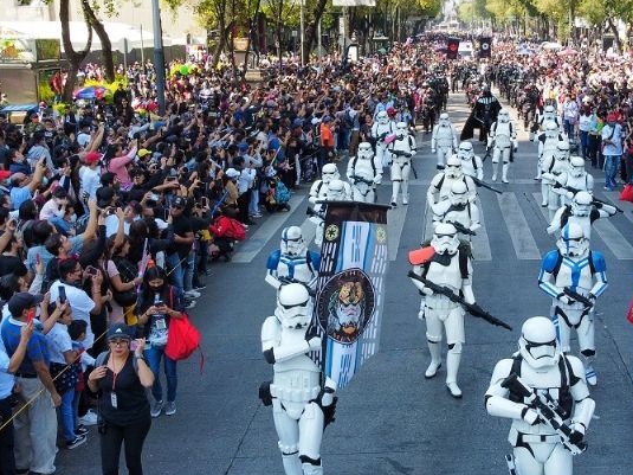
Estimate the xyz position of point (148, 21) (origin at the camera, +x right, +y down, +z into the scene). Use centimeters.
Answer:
(-1222, -1575, 6905)

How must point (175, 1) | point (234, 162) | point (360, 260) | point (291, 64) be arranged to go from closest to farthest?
point (360, 260), point (234, 162), point (175, 1), point (291, 64)

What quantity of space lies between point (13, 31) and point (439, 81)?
673 inches

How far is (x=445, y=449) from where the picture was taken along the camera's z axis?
796 centimetres

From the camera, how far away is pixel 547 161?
17.1 meters

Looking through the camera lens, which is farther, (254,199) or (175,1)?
(175,1)

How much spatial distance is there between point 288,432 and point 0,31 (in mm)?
33068

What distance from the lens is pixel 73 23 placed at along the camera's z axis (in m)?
44.9

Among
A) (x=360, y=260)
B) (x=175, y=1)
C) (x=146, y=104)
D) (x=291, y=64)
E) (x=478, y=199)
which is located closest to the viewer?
(x=360, y=260)

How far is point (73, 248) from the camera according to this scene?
966 centimetres

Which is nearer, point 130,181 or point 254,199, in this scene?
point 130,181

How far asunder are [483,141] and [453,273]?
62.3ft

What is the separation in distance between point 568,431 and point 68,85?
23.5 meters

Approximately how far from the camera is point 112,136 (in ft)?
55.9

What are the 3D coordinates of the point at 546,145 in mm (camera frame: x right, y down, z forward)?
(4456, -1793, 17774)

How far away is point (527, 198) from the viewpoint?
1952cm

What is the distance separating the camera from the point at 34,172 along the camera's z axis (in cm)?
1257

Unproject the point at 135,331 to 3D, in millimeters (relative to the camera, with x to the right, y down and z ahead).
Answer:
(-1307, 677, 6919)

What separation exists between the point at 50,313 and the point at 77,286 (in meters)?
0.51

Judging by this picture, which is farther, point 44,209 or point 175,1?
point 175,1

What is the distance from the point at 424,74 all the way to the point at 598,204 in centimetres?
2909

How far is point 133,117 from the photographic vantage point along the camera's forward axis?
904 inches

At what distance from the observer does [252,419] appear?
874 cm
